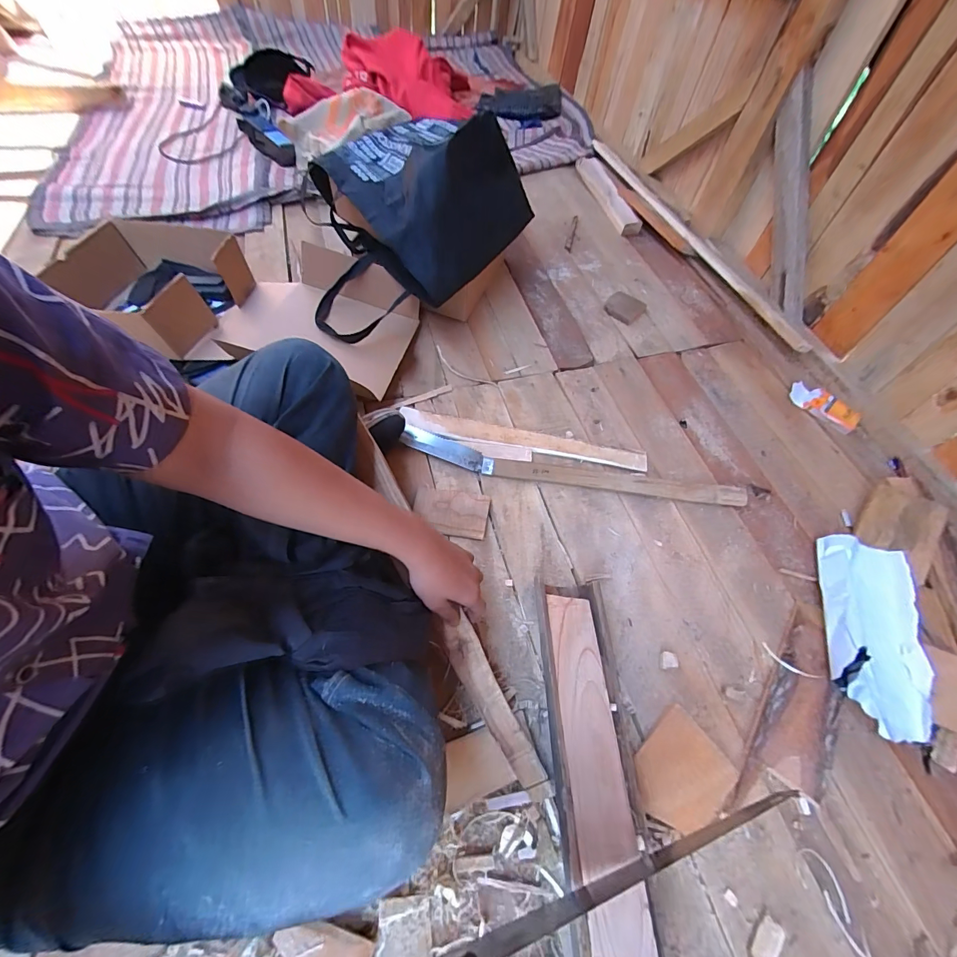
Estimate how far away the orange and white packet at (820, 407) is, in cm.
78.6
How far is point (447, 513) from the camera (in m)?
0.628
